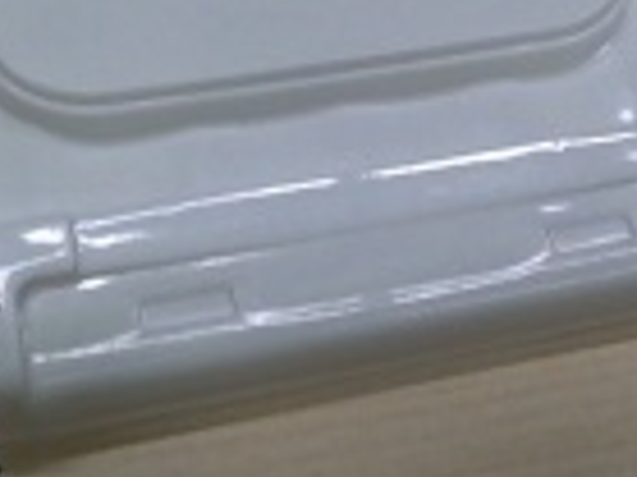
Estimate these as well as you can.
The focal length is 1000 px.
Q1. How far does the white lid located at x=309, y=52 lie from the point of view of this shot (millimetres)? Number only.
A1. 144

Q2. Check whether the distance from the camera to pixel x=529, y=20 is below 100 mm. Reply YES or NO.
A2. NO

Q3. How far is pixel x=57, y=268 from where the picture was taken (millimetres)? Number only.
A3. 126

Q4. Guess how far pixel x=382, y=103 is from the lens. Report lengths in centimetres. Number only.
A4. 14.7

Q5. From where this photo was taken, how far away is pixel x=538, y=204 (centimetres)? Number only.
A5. 13.6

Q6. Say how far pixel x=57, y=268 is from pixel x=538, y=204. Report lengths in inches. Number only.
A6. 2.5

